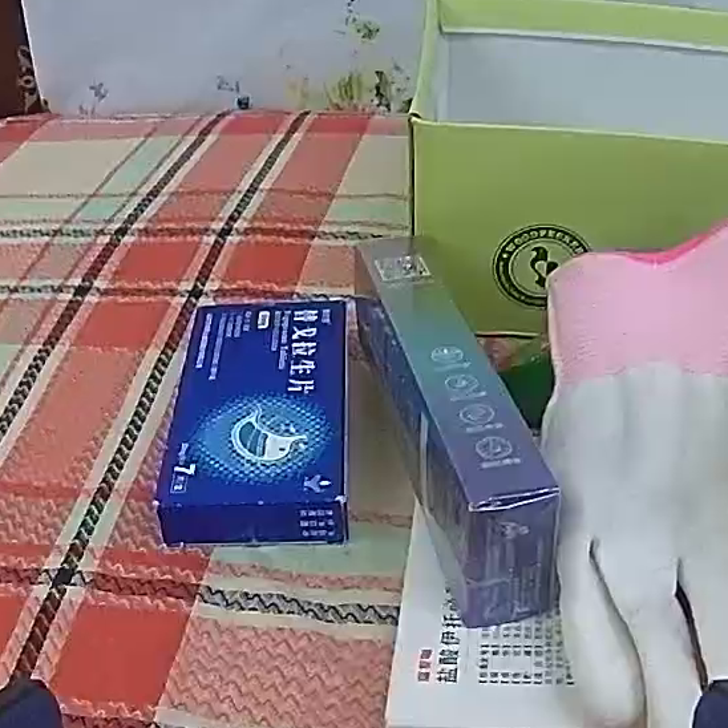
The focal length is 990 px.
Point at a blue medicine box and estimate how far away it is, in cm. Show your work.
Pixel: (253, 468)
Endpoints: (172, 421), (344, 421)
Apparent size = 344 - 172 = 172 px
Actual size: about 5.5 cm
Distance from the camera = focal length * actual size / apparent size = 990 * 5.5 / 172 = 31.7 cm
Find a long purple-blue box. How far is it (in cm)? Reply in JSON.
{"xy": [489, 492], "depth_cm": 22.0}
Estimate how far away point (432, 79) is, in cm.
36.7
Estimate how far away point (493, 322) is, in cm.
36.5
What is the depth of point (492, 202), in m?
0.331
